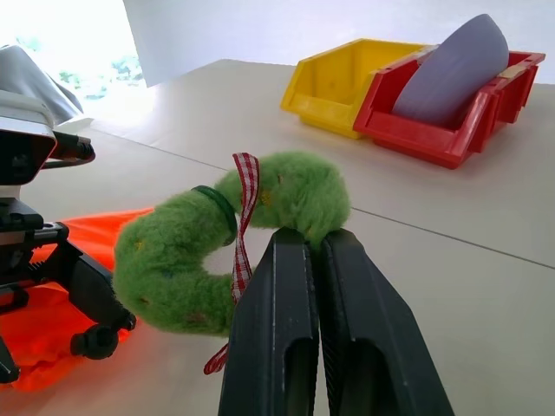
The straight-line distance between pixel (436, 217) and the green ball at (234, 233) is twenty-four centimetres.
Pixel (168, 155) lies at roughly forty-seven centimetres from the camera.
Along the camera's viewing axis, the green ball at (234, 233) is eleven centimetres out.
The depth of pixel (436, 217) is twenty-nine centimetres.
